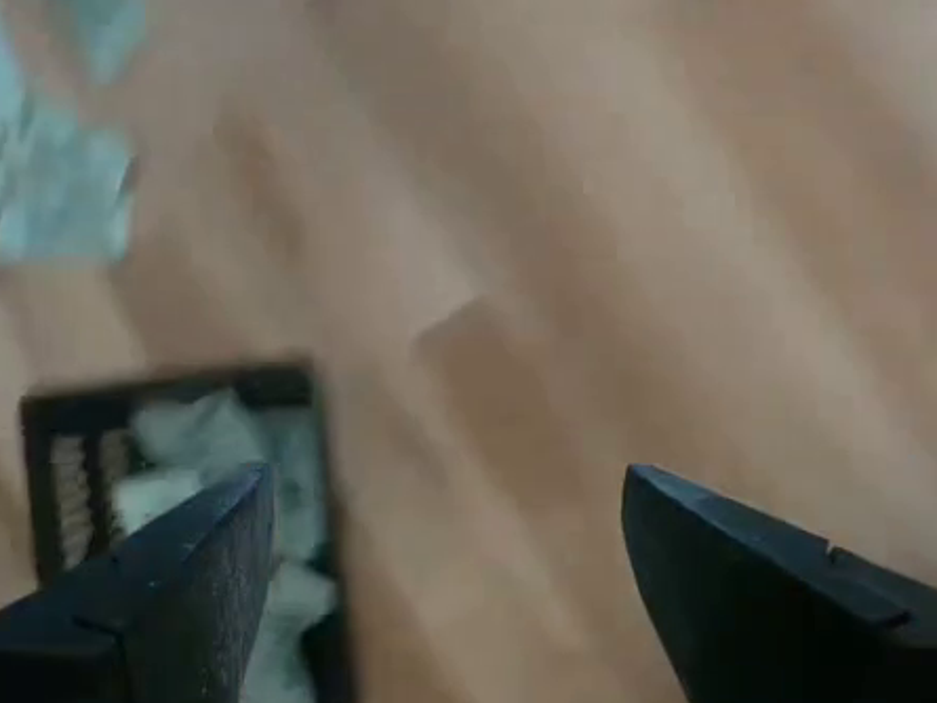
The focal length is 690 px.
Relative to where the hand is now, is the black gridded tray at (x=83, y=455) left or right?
left
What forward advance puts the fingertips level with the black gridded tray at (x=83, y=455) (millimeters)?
177 mm
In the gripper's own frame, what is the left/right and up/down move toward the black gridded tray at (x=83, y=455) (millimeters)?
left: 150 mm, down: 87 mm
